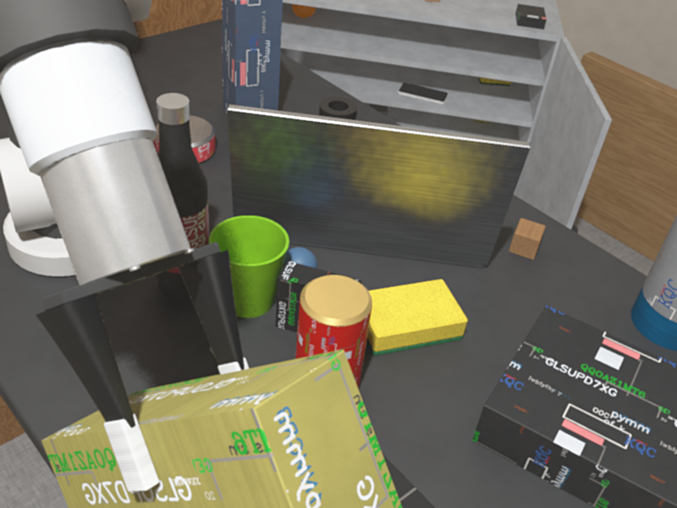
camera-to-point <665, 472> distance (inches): 25.2
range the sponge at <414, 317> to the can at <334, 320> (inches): 6.5
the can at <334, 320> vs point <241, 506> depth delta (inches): 13.2
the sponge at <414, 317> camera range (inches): 31.1
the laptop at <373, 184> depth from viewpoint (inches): 32.4
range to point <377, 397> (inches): 29.3
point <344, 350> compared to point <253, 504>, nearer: point <253, 504>
